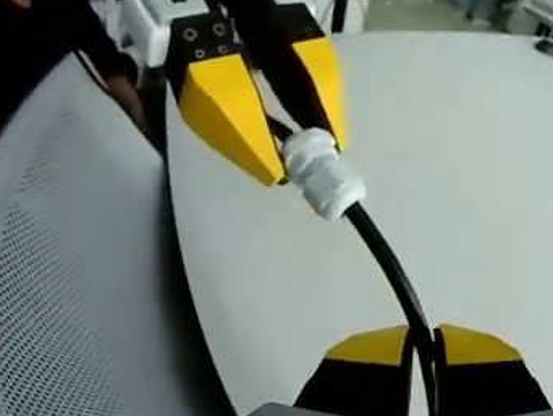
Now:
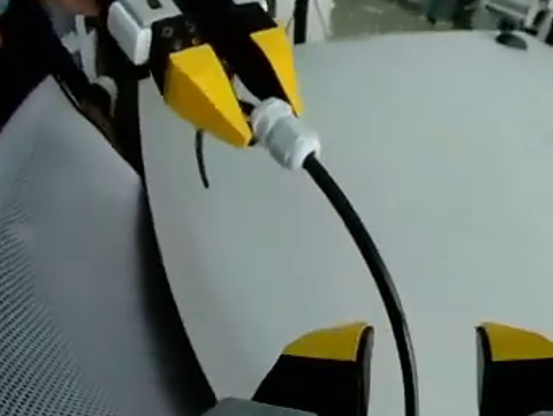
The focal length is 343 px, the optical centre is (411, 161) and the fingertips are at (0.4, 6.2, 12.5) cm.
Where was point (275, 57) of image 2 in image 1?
[319, 75]
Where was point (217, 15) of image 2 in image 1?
[253, 15]
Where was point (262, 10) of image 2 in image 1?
[309, 13]
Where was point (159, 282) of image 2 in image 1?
[177, 276]
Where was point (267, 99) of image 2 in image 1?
[307, 130]
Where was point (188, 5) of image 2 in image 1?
[218, 0]
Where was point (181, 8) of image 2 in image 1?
[210, 4]
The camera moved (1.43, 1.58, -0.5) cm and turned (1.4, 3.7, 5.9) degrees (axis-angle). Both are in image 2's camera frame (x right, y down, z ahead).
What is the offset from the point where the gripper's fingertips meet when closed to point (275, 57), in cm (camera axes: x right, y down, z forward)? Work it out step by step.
In image 1: (319, 75)
Lens distortion: too large to triangulate
Depth by eye ≈ 14.5 cm
Right of the camera ≈ -6.3 cm
Down from the camera ≈ -4.8 cm
Offset = (right, down, depth) - fingertips = (-6.3, -4.8, 14.5) - (0.4, 6.2, 12.5) = (-6.7, -11.0, 2.0) cm
Between the fingers? no
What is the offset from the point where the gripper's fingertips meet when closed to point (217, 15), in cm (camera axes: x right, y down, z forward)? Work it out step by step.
In image 1: (253, 15)
Lens distortion: too large to triangulate
Depth by eye ≈ 14.5 cm
Right of the camera ≈ -10.1 cm
Down from the camera ≈ -7.6 cm
Offset = (right, down, depth) - fingertips = (-10.1, -7.6, 14.5) - (0.4, 6.2, 12.5) = (-10.5, -13.8, 2.0) cm
Between the fingers? no
